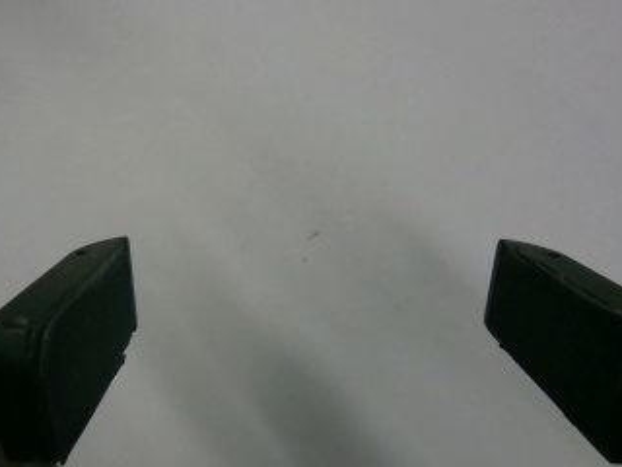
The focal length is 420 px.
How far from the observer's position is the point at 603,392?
7.2cm

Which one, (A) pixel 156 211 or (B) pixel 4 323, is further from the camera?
(A) pixel 156 211

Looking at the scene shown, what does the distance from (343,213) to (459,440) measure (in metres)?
0.09

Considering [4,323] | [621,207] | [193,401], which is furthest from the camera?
[621,207]

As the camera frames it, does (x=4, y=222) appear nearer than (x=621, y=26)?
Yes

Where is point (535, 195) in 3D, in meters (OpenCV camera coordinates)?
(0.095, -0.016, 0.188)

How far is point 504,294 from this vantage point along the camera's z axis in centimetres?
9.4

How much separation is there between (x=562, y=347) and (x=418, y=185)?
11.3cm

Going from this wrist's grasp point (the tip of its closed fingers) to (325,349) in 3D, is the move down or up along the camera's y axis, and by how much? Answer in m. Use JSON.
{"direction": "down", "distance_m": 0.036}

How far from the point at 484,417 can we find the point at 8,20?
0.942 ft

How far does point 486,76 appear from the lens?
0.21m

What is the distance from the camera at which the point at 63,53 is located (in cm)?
20.2

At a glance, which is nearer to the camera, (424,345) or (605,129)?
(424,345)

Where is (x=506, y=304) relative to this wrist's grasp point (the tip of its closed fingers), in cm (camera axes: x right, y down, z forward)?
(4.2, 0.9, -1.9)

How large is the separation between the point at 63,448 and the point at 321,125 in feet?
0.53

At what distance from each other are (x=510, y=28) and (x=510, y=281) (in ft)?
0.62

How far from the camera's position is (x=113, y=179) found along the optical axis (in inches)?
6.92

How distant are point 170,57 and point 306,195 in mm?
103

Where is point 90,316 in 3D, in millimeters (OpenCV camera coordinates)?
(-38, 14, 70)

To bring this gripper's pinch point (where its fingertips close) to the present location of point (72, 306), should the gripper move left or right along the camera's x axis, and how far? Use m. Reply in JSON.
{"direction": "left", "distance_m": 0.037}

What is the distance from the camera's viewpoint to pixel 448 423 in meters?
0.15

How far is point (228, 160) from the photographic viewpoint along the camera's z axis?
18.4 centimetres

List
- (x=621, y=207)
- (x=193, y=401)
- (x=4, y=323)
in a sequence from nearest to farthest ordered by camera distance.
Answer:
(x=4, y=323)
(x=193, y=401)
(x=621, y=207)

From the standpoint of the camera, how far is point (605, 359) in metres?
0.07

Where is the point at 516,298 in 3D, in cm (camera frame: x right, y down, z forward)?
(4.2, 1.3, 9.0)

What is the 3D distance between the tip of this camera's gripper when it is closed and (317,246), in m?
0.06

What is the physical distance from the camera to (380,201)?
181 millimetres
